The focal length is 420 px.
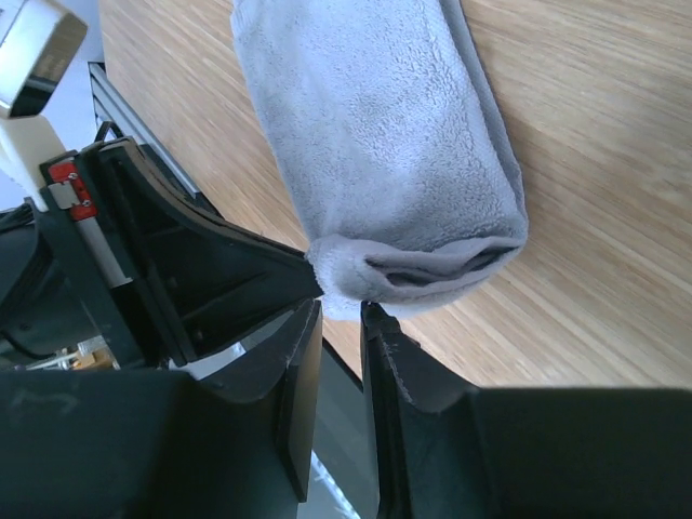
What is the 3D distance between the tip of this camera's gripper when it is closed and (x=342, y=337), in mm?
133

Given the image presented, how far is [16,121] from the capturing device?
0.145 m

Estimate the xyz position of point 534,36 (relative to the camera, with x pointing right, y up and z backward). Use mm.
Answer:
(62, 74, -139)

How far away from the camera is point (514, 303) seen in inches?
6.76

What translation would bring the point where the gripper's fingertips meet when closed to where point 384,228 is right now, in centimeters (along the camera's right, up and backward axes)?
(2.0, 3.2, -5.0)

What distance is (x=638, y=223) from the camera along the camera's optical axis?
13.0 centimetres

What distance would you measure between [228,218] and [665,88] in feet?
1.022

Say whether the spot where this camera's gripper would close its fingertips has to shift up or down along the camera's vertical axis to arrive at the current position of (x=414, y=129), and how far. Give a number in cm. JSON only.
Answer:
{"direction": "up", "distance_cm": 7.3}

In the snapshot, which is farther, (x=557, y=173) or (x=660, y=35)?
(x=557, y=173)

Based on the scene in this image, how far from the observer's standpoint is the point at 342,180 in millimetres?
222

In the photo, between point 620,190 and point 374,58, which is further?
point 374,58

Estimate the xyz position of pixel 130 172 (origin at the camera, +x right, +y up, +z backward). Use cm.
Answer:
(-8.4, 3.4, -16.3)

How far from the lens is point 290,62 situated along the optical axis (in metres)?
0.234

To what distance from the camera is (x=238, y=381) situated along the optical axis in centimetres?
7.6

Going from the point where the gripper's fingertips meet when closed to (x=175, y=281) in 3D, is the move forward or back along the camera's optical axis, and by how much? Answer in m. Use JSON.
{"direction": "forward", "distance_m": 0.038}

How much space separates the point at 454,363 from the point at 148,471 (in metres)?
0.191

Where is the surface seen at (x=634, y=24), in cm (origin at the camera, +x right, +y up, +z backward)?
(8.1, 6.6, -11.8)

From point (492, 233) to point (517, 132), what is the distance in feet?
0.123

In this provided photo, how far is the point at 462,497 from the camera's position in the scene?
0.126 feet

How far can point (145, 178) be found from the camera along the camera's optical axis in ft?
0.542

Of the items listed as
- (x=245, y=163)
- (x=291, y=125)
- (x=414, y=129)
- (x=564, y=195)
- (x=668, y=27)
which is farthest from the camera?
(x=245, y=163)

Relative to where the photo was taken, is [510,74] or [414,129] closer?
[510,74]

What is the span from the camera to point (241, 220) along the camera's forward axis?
0.344m

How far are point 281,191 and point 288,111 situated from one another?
0.189ft

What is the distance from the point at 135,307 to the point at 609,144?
0.185 meters

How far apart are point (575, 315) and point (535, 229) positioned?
34mm

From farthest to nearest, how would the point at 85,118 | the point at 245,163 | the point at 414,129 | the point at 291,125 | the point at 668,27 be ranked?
the point at 85,118, the point at 245,163, the point at 291,125, the point at 414,129, the point at 668,27
